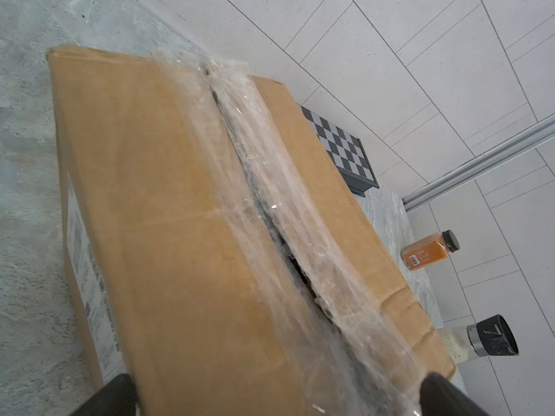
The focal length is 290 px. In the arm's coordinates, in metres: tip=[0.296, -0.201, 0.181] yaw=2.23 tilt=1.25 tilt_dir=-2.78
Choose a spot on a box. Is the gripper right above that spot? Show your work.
Box: pixel (248, 302)
Spot straight below the gripper: (247, 397)
Error right in the picture ≈ -0.003 m
Error up in the picture ≈ 0.031 m
Picture right, in the arm's axes = (cos(yaw), sin(yaw)) = (cos(2.23), sin(2.23)) = (-0.612, 0.790)
Picture up, in the arm's axes = (-sin(yaw), cos(yaw)) = (-0.790, -0.612)
Move = error right × picture right + error up × picture up = -0.003 × (-0.612, 0.790) + 0.031 × (-0.790, -0.612) = (-0.023, -0.021) m
New position = tip + move = (0.296, -0.201) + (-0.023, -0.021) = (0.273, -0.222) m
Distance to move = √((-0.023)² + (-0.021)²) = 0.031 m
Lined up (within 0.02 m)? 0.031 ≥ 0.02, so no
